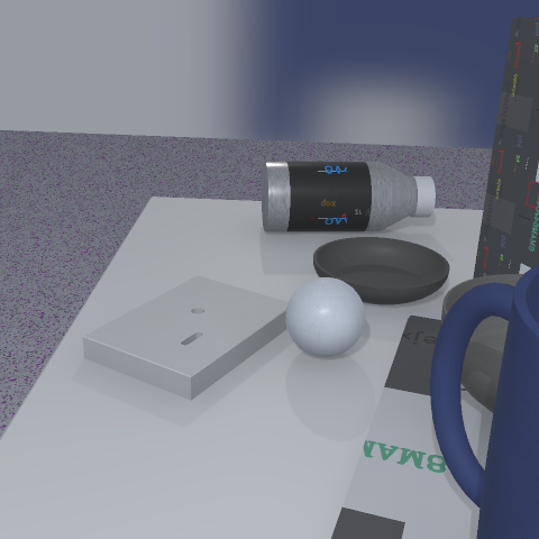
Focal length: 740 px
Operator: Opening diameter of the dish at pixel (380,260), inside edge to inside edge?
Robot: ~7.8 cm.
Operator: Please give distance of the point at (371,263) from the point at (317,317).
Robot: ~13.9 cm.
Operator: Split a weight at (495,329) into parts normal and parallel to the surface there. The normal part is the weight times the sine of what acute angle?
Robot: ~33 deg.
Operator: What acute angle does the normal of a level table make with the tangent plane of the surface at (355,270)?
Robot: ~88 deg.
